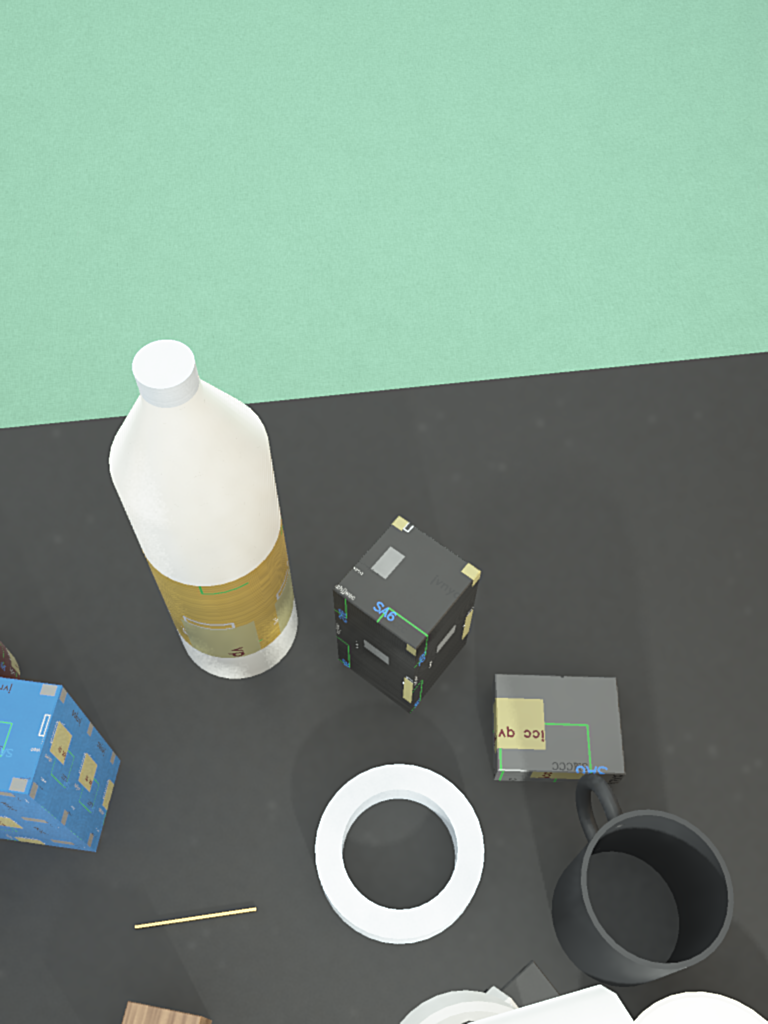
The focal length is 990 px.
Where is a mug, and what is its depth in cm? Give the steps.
Pixel: (639, 893)
Endpoints: (563, 871), (732, 907)
Apparent span = √((732 − 563)² + (907 − 871)²) = 173 px
Physical span ≈ 10.3 cm
Depth = focal length × physical span ÷ apparent span = 990 × 10.3 ÷ 173 = 58.9 cm
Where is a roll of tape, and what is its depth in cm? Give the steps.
Pixel: (444, 807)
Endpoints: (359, 932), (437, 775)
Apparent span = √((437 − 359)² + (932 − 775)²) = 175 px
Physical span ≈ 11.0 cm
Depth = focal length × physical span ÷ apparent span = 990 × 11.0 ÷ 175 = 62.2 cm
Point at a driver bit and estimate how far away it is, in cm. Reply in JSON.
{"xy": [195, 918], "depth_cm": 64.1}
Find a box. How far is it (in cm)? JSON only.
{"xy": [404, 612], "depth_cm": 62.2}
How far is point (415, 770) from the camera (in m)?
0.67
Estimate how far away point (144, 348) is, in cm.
48.5
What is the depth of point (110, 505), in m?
0.80
